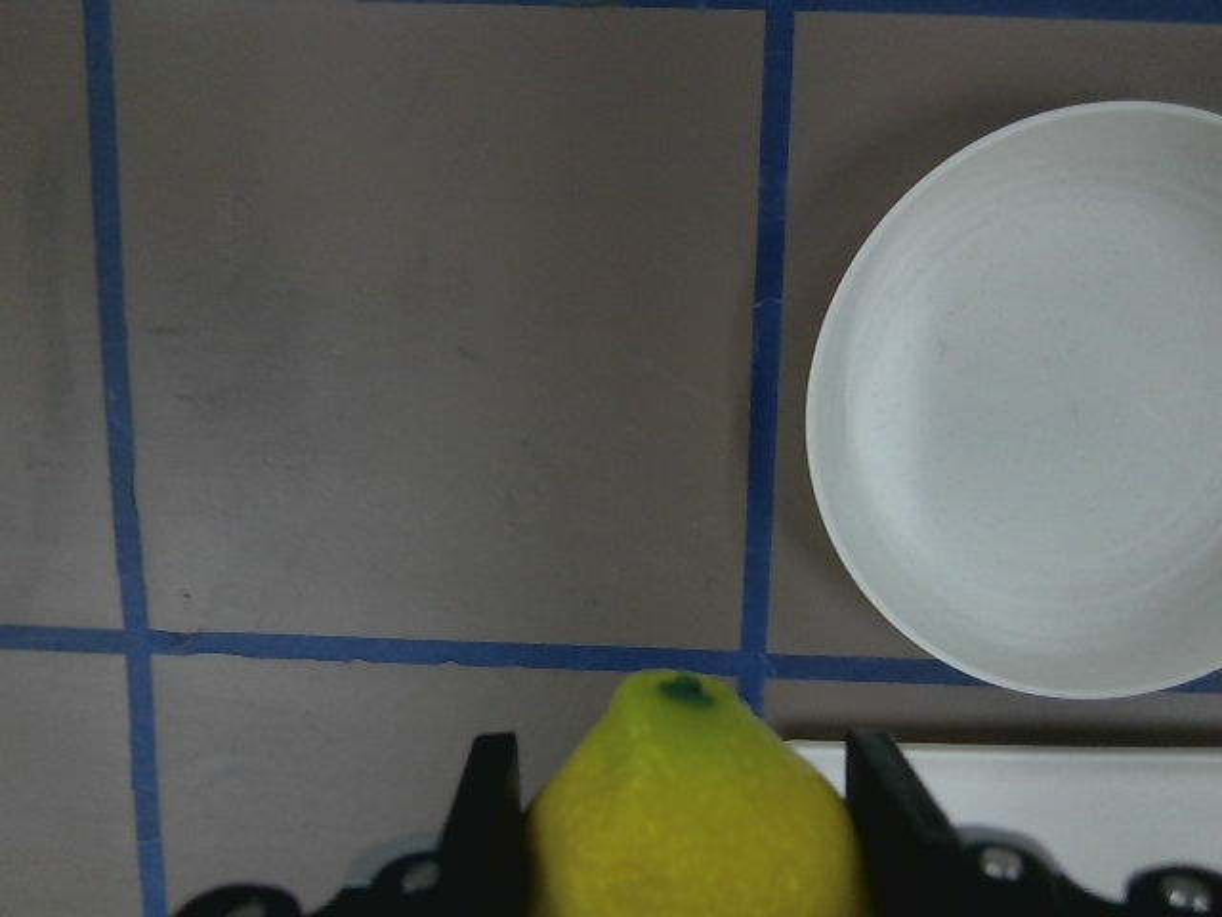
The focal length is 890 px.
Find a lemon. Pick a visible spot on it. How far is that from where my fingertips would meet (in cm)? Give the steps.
Where the fingertips would meet: pixel (680, 778), depth ≈ 16.0 cm
Lemon: pixel (680, 812), depth ≈ 12.5 cm
Forward = object depth − fingertip depth = 12.5 − 16.0 = -3.5 cm
Right of the fingertips ≈ -0.3 cm
Down from the fingertips ≈ -0.8 cm
Total distance = √(forward² + right² + down²) = √((-3.5)² + (-0.3)² + (-0.8)²) = 3.6 cm
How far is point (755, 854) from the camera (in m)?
0.122
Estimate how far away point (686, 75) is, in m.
0.304
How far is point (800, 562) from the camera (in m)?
0.331
